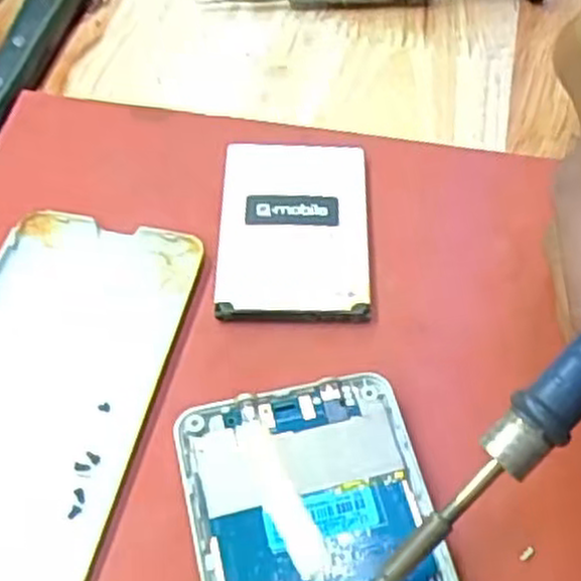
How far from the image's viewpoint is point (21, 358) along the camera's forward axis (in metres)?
0.203

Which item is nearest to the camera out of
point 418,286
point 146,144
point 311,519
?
point 311,519

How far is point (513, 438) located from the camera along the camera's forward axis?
14.5cm

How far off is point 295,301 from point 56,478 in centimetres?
7.0

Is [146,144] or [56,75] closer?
[146,144]

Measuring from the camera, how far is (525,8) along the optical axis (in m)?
0.304

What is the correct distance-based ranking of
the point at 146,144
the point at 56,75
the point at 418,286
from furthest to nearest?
the point at 56,75, the point at 146,144, the point at 418,286

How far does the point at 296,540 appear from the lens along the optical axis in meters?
0.165

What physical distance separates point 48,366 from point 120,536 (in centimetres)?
4.9

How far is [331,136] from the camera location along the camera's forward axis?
249mm

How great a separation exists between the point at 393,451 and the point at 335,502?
0.72 inches

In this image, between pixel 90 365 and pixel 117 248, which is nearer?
pixel 90 365

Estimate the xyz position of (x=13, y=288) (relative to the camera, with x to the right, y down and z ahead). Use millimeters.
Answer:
(-69, 0, 217)

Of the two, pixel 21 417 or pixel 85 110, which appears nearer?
pixel 21 417

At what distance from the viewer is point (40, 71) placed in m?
0.274

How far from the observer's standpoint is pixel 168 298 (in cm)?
21.5

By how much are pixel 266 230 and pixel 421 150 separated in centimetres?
5.8

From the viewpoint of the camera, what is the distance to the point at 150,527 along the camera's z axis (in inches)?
6.92

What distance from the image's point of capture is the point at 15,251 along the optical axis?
222mm

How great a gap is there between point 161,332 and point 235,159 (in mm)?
61

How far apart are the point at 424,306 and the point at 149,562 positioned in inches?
3.72

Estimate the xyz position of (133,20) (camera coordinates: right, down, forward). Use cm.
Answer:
(-5.3, -9.2, 30.0)

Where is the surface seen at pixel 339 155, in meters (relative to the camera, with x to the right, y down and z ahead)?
(0.015, -0.039, 0.239)
